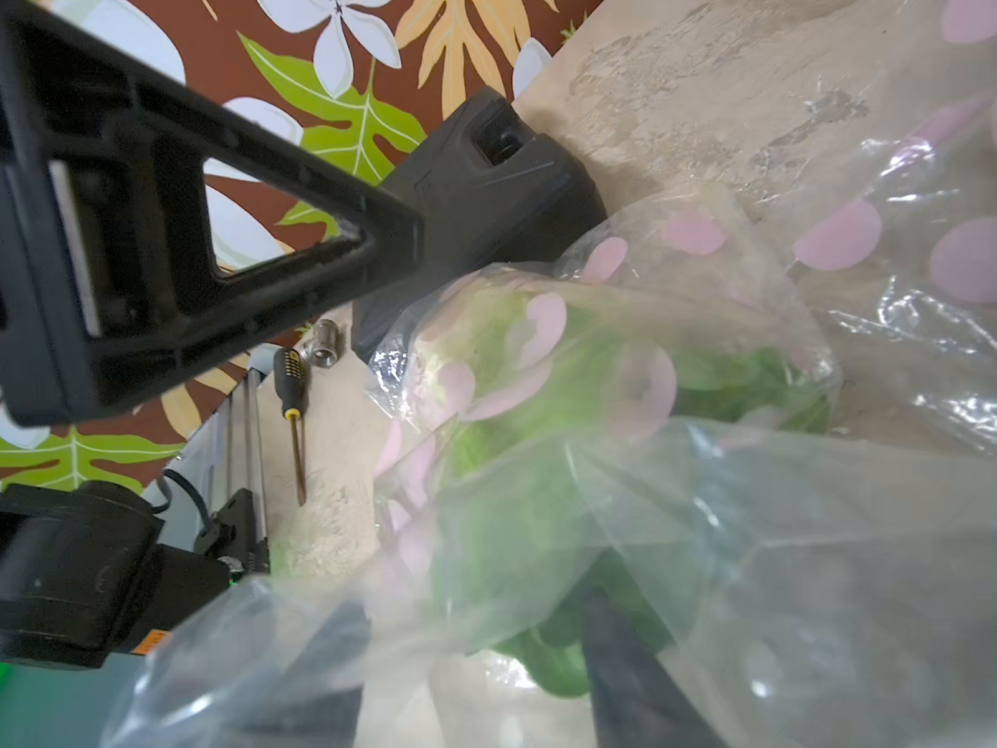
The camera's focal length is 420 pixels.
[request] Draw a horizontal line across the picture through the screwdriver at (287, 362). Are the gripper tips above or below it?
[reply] below
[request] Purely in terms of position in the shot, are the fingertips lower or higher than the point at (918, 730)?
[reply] higher
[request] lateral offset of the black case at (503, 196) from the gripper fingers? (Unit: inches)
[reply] right: 0.7 in
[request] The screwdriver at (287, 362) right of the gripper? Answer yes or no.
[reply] no
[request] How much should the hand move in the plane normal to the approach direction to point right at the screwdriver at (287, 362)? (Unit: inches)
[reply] left: 7.7 in, down: 4.0 in
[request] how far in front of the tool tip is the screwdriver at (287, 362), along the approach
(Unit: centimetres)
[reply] 33.7 cm
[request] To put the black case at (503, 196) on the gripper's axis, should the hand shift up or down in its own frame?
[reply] up
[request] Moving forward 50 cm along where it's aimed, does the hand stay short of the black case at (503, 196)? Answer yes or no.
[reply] no
